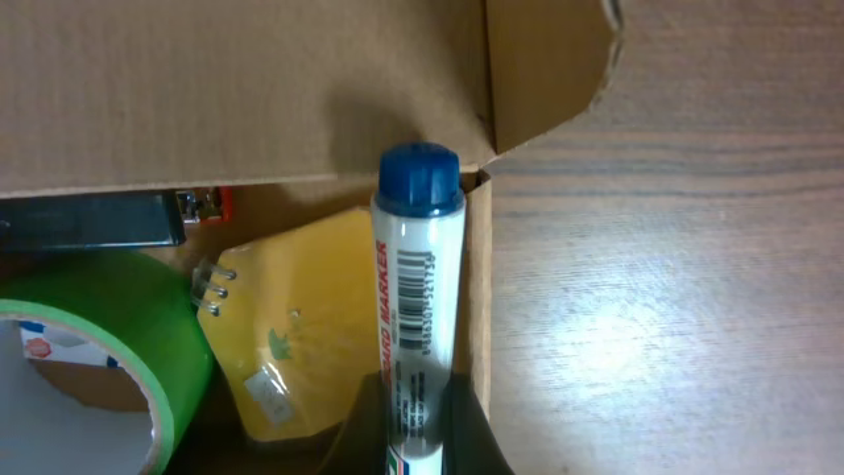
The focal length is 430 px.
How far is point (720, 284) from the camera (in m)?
0.207
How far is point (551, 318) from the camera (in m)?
0.204
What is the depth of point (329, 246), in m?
0.165
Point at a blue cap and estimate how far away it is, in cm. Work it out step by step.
Location: (420, 193)
Edges: (379, 180), (459, 180)
Size in the image = 459 - 379 = 80 px
Actual size ~ 1.3 cm
Depth = focal length * actual size / size in the image = 430 * 1.3 / 80 = 7.0 cm
